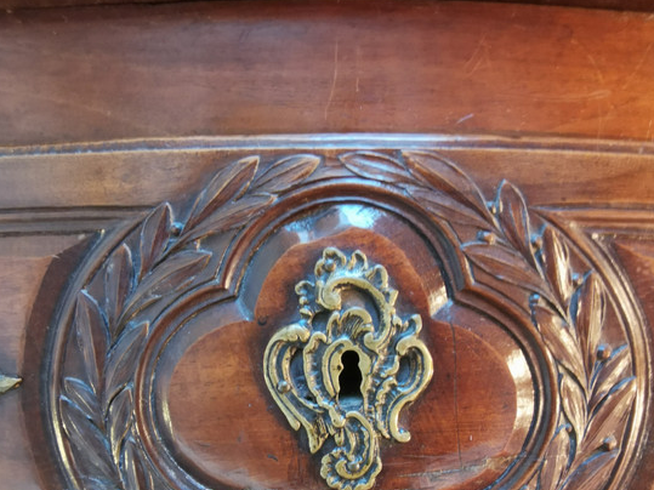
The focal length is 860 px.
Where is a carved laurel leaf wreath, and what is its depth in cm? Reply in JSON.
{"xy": [488, 260], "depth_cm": 32.5}
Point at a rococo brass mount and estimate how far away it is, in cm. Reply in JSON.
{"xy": [347, 368], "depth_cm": 33.0}
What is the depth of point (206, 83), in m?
0.323
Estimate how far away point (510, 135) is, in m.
0.327
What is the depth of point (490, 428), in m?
0.333
